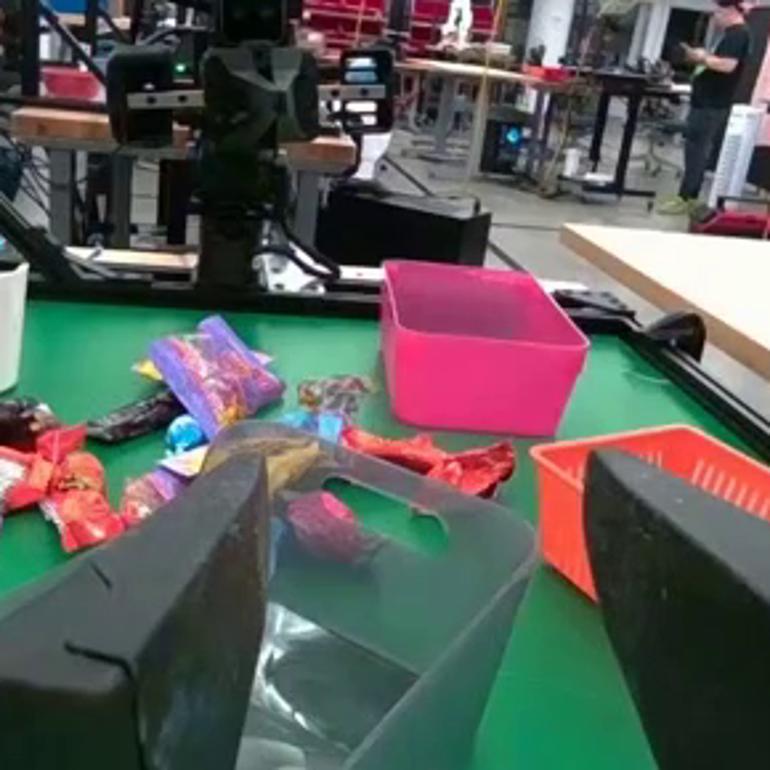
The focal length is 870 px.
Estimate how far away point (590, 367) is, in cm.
71.4
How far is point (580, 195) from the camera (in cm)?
401.9
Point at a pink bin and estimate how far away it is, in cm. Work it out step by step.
Pixel: (487, 346)
Endpoints: (383, 342), (584, 356)
Apparent size = sqrt((584 - 383)^2 + (356 - 342)^2) = 201 px
True size: about 12.8 cm
Depth = focal length * true size / apparent size = 870 * 12.8 / 201 = 55.4 cm
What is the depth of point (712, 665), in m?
0.078
